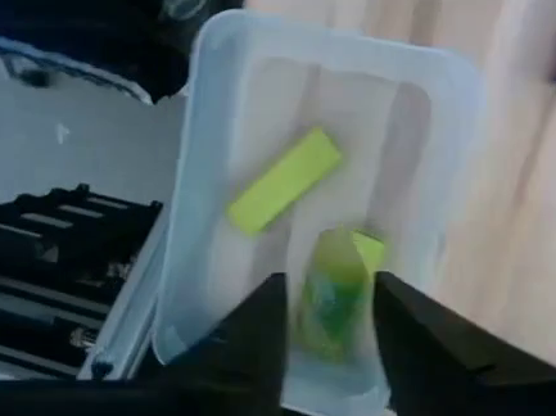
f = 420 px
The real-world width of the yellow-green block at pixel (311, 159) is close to 0.024 m.
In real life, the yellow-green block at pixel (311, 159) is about 0.077 m long.
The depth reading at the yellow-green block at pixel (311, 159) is 0.242 m.
